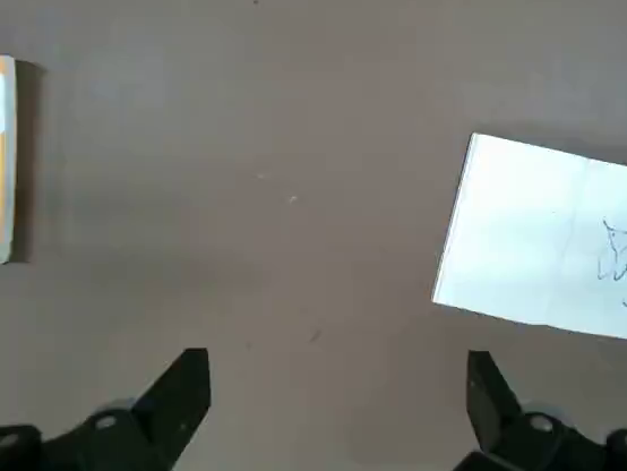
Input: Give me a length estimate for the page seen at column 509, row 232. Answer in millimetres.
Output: 213 mm
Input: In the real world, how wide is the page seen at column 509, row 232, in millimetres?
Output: 144 mm
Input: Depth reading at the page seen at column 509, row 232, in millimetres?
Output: 533 mm
